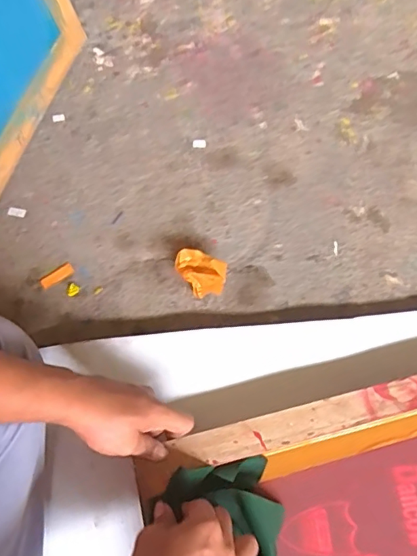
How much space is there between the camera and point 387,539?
54.4 cm

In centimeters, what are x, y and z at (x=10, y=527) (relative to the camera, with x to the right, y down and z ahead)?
(-18.4, 23.2, 46.8)

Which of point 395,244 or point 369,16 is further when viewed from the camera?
point 369,16

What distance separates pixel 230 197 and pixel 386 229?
9.03 inches

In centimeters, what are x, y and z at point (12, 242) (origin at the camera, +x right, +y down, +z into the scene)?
(-27.1, -4.9, 68.8)

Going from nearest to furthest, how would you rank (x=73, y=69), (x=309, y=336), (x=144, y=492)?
1. (x=144, y=492)
2. (x=309, y=336)
3. (x=73, y=69)

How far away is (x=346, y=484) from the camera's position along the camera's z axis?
0.563m

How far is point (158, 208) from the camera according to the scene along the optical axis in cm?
71.4

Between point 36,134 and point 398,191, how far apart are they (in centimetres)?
54.7

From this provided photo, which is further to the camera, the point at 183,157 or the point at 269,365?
the point at 183,157

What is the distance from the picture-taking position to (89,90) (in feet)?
2.576

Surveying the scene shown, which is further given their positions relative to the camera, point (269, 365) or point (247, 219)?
point (247, 219)

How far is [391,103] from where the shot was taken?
2.592ft

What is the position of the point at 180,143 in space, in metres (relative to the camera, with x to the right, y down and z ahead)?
(-0.042, -0.205, 0.755)

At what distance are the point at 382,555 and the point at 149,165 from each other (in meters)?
0.576

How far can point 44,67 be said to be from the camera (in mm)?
735

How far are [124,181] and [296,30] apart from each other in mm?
414

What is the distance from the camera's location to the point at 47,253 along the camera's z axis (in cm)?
68.2

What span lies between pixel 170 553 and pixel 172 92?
2.108 ft

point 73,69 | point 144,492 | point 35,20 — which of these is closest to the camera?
point 144,492

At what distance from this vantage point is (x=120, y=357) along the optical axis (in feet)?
2.013

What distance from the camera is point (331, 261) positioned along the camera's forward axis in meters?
0.690

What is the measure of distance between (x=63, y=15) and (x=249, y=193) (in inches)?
14.98
